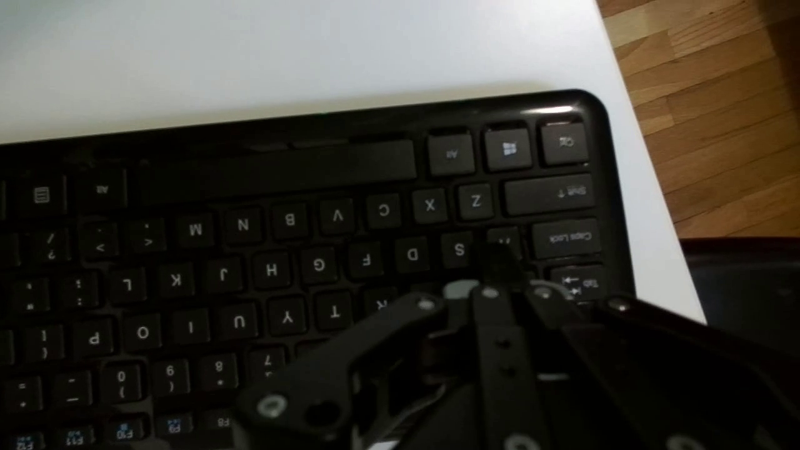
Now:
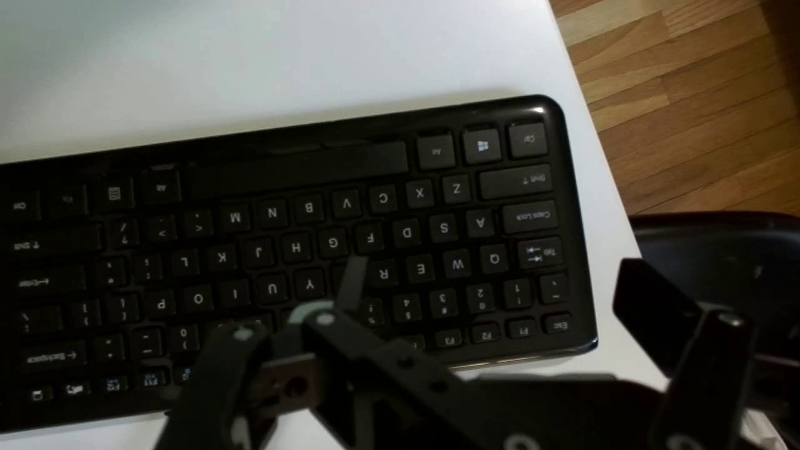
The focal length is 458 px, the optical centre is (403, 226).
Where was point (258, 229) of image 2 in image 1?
[224, 244]
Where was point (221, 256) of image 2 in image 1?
[175, 278]
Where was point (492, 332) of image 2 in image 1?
hidden
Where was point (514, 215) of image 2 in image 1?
[546, 235]
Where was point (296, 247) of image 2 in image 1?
[272, 270]
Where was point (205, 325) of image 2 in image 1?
[151, 367]
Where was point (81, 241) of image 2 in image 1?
out of view
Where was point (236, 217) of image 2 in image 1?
[197, 230]
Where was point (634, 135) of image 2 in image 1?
hidden
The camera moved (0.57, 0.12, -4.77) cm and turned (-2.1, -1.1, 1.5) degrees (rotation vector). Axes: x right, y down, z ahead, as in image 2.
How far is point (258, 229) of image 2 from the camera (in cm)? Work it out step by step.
In image 1: (224, 244)
Lens distortion: small
Corrected for the turn = (224, 244) rotated by (2.1, 1.1, -1.5) degrees = (235, 232)
Parallax in x = 235 − 258 = -23 px
Pixels from centre = 235 − 403 = -168 px
Depth = (focal length × move right − pixels from centre × move ahead) ÷ parallax = (458 × 0.57 − (-168) × (-4.77)) ÷ (-23) = (261.06 − 801.36) ÷ (-23) = -540.3 ÷ (-23) = 23.5 cm
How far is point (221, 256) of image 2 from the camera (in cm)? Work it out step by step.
In image 1: (175, 278)
Lens distortion: small
Corrected for the turn = (175, 278) rotated by (2.1, 1.1, -1.5) degrees = (188, 266)
Parallax in x = 188 − 221 = -33 px
Pixels from centre = 188 − 403 = -215 px
Depth = (focal length × move right − pixels from centre × move ahead) ÷ parallax = (458 × 0.57 − (-215) × (-4.77)) ÷ (-33) = (261.06 − 1025.55) ÷ (-33) = -764.49 ÷ (-33) = 23.2 cm
